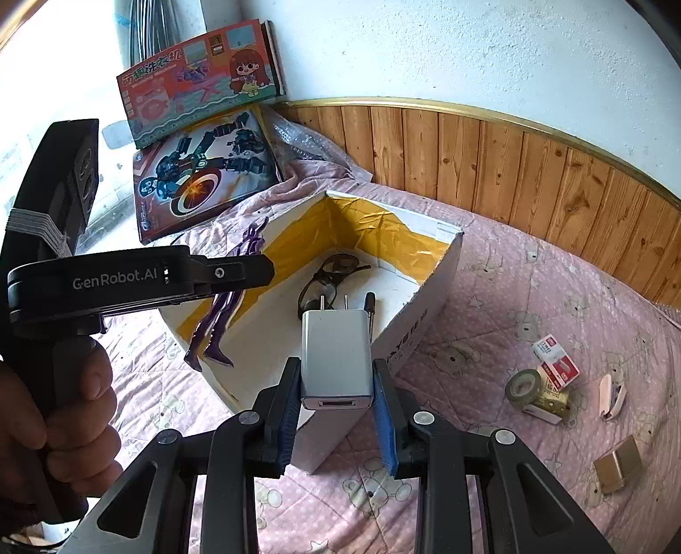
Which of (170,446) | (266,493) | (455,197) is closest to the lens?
(170,446)

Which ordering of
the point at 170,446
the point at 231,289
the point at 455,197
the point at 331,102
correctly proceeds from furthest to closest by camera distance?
the point at 331,102, the point at 455,197, the point at 231,289, the point at 170,446

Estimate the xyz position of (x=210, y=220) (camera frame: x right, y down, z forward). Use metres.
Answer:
(-0.337, -0.152, 0.652)

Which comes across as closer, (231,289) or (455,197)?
(231,289)

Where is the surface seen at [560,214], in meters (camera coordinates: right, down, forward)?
(0.433, -0.132, 0.403)

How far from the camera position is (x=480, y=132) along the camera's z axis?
1.437ft

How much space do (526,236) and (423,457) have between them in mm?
551

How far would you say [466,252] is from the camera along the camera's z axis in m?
0.455

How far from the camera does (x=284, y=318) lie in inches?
15.38

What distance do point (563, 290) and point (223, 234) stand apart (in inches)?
27.67

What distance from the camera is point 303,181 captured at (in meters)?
0.708

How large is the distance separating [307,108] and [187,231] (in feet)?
1.589

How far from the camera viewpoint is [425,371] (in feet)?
0.997

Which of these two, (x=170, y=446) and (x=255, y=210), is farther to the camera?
(x=255, y=210)

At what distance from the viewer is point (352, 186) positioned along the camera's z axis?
0.685 m

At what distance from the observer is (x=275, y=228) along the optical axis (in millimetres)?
373

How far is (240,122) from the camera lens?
2.241 feet

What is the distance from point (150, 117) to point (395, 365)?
906 mm

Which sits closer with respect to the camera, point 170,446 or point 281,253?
point 170,446

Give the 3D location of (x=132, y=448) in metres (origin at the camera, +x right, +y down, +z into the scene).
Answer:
(-0.288, 0.230, 0.241)

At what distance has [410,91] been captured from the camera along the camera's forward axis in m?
0.486

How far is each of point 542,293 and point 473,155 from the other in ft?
0.998

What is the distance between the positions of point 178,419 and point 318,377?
30.3 centimetres
